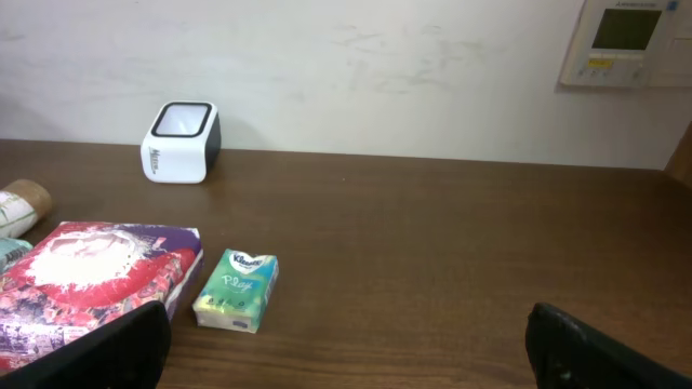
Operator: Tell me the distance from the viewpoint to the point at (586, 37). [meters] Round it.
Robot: Close to 0.52 m.
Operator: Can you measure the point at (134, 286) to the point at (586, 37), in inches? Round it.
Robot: roughly 26 in
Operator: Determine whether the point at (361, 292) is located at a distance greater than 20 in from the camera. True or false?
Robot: False
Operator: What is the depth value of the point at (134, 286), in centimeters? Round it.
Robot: Maybe 26 cm.
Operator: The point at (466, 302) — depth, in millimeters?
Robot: 333 mm.
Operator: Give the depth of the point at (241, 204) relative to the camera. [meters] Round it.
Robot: Looks like 0.47 m.
